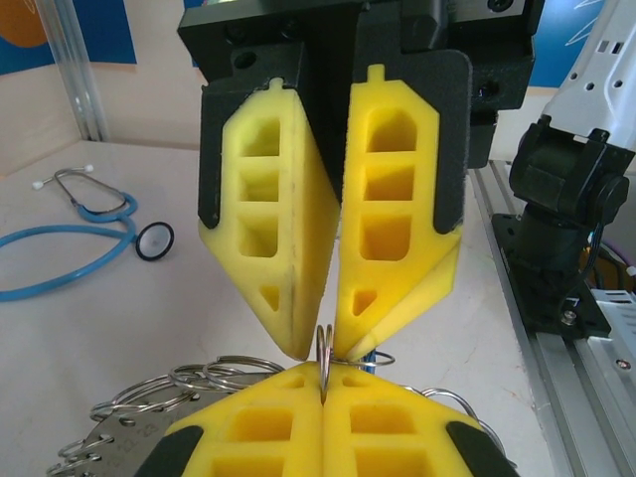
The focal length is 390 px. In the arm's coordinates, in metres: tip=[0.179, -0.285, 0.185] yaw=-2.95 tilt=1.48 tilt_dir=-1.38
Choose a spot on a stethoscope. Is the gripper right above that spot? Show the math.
Stethoscope: pixel (154, 241)
Where the gripper would land: (325, 383)
Offset right in the picture ≈ -0.187 m
Offset up in the picture ≈ 0.305 m
Picture right, in the arm's axes = (cos(yaw), sin(yaw)) = (cos(-2.95), sin(-2.95)) = (-0.982, -0.190)
Picture up, in the arm's axes = (-sin(yaw), cos(yaw)) = (0.190, -0.982)
Move = offset right * picture right + offset up * picture up = -0.187 * (-0.982, -0.190) + 0.305 * (0.190, -0.982) = (0.242, -0.264) m
New position = tip + move = (0.179, -0.285) + (0.242, -0.264) = (0.421, -0.549) m
Distance to move = sqrt(0.242^2 + (-0.264)^2) = 0.358 m
Lined up (within 0.02 m)? 0.358 >= 0.02, so no
